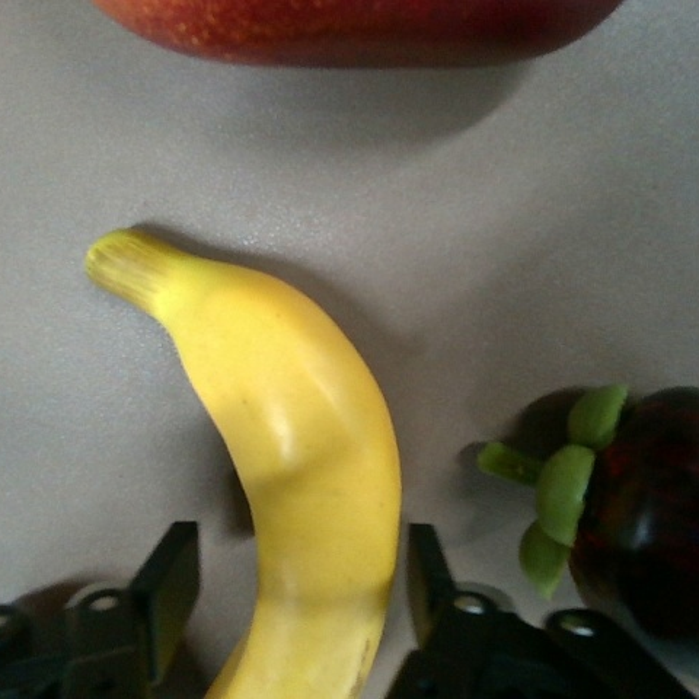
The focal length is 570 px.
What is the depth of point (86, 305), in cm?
15.7
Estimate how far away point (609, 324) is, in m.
0.145
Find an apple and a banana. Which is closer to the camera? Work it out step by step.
Apple: at (259, 32), depth ≈ 9.8 cm
Banana: at (289, 392), depth ≈ 12.5 cm
Compare the depths: 9.8 < 12.5
Answer: apple
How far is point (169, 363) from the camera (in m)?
0.160
